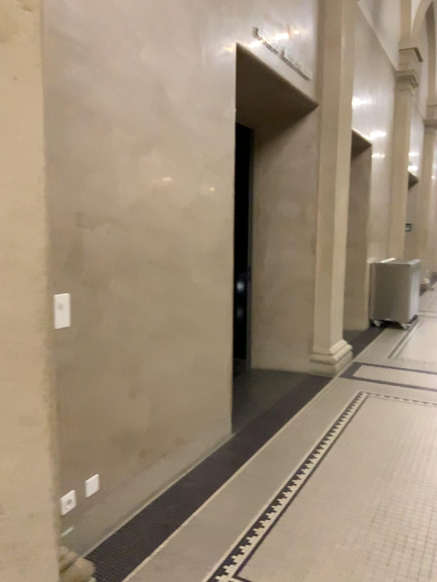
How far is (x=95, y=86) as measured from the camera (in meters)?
2.15

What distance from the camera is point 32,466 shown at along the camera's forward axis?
1.53m

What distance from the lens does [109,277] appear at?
233 centimetres

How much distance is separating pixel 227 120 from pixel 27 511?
2600mm

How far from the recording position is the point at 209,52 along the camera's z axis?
302 cm

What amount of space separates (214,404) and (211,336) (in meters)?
0.50

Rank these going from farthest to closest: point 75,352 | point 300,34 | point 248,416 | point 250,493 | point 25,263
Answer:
point 300,34 → point 248,416 → point 250,493 → point 75,352 → point 25,263

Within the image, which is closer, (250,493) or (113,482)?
(113,482)

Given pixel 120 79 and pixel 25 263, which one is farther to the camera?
pixel 120 79

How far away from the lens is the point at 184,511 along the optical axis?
2607 mm

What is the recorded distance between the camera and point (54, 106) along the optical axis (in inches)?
77.0

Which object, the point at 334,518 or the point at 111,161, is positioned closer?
the point at 111,161

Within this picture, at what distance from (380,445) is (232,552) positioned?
5.16 ft

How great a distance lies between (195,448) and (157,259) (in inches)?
52.2

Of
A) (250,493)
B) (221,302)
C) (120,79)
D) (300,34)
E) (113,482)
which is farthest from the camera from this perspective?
(300,34)

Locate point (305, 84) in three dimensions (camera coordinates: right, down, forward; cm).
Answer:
(78, -188, 447)

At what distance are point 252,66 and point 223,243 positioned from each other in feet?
4.55

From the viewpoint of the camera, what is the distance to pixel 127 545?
91.7 inches

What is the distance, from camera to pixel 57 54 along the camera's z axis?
1.95m

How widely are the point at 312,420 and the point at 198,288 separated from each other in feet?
5.08

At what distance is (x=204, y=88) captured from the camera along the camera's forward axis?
2998 millimetres

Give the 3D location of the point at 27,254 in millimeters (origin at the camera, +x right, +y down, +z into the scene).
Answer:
(-574, -104, 1461)

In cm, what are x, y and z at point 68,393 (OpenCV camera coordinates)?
(-66, 46, 214)
